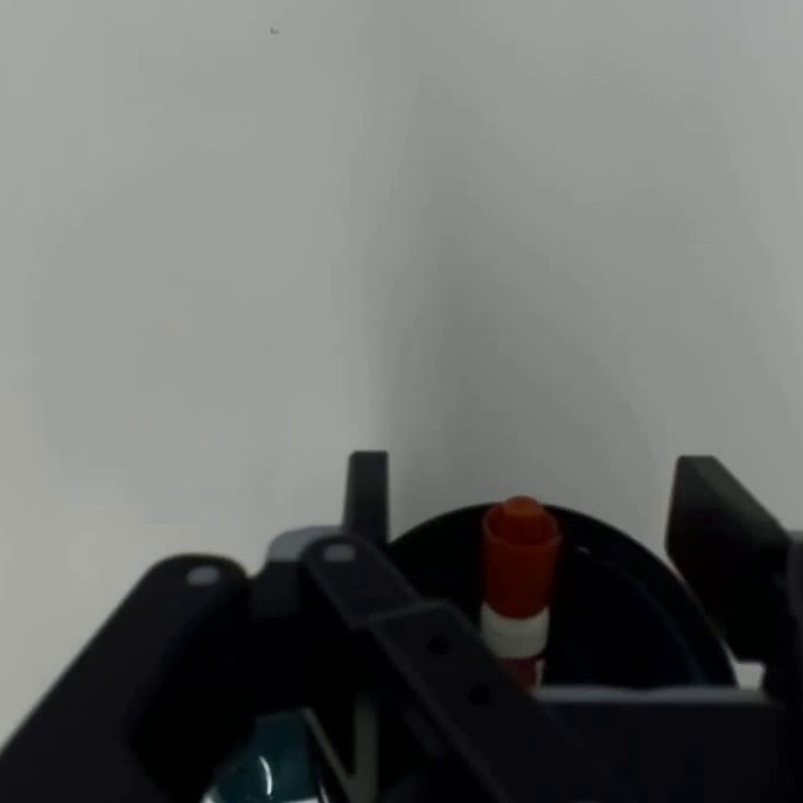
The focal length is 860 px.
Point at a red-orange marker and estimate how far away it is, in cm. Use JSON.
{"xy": [521, 538], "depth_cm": 19.4}
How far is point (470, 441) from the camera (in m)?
0.321
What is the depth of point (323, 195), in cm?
35.4
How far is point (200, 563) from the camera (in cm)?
11.7
